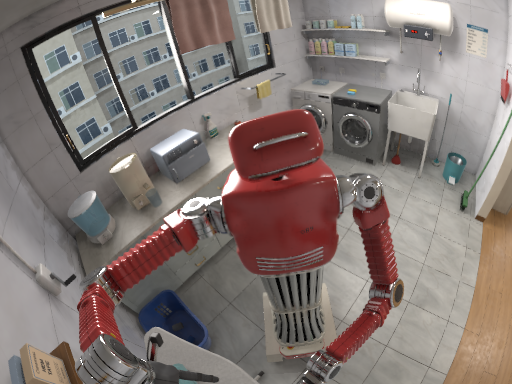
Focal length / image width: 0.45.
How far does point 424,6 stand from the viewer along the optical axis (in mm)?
1298

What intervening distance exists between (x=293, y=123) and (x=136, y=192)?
1.44m

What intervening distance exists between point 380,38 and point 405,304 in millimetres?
2863

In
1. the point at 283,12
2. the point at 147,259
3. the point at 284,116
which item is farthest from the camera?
the point at 283,12

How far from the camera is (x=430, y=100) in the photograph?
2.05 metres

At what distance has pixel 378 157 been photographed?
2.67 m

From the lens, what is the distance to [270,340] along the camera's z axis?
1.34m

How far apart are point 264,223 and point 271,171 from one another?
21.0 cm

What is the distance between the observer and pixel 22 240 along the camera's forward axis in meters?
0.68

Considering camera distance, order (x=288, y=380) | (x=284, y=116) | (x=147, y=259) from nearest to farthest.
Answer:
(x=284, y=116), (x=147, y=259), (x=288, y=380)

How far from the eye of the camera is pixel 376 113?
2.21 meters

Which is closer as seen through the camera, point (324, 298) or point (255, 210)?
point (255, 210)

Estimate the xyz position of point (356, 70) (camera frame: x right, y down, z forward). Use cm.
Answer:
(135.7, -164.1, 263.6)

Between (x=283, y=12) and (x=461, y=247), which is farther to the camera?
(x=461, y=247)

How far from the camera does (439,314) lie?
121.7 cm

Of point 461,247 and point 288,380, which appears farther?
point 461,247

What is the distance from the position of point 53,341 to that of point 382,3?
372.0 cm

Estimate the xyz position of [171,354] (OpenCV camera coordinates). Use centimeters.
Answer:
(-33.4, 64.3, 71.9)

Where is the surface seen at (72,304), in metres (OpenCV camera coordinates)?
(-0.900, 0.552, 0.792)

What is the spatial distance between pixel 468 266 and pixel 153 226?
2645 millimetres

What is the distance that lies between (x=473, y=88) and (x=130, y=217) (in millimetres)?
3672

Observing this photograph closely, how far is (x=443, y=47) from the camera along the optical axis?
5.325 ft

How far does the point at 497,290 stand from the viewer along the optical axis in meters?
1.10
